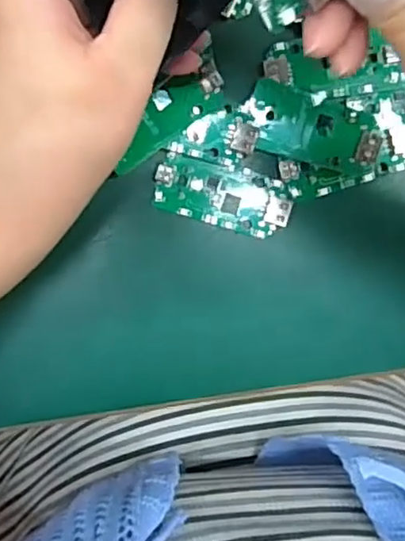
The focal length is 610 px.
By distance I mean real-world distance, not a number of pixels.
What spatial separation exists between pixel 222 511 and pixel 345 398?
13.6cm

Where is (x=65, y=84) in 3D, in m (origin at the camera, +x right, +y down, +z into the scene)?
(-0.041, -0.056, 0.175)

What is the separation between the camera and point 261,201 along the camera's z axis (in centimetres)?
28.7

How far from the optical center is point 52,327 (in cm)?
29.1

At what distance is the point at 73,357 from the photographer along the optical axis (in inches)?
11.81

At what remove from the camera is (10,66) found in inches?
6.76

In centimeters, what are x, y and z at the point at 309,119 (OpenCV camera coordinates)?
(4.9, -7.1, 28.5)

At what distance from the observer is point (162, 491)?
25.5cm

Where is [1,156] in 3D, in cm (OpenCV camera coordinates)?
(-6.1, -3.4, 17.7)

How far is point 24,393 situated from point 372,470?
156 millimetres

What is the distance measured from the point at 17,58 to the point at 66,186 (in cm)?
4.2

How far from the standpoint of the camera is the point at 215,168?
281mm

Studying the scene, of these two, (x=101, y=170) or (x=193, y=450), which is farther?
(x=193, y=450)

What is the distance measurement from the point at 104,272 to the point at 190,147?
3.01 inches

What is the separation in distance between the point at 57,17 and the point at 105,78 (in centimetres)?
2.2

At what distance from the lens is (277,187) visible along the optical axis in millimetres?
287

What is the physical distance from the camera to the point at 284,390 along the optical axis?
370 mm

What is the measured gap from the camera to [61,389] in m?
0.298

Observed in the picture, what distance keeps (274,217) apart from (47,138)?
13.7cm
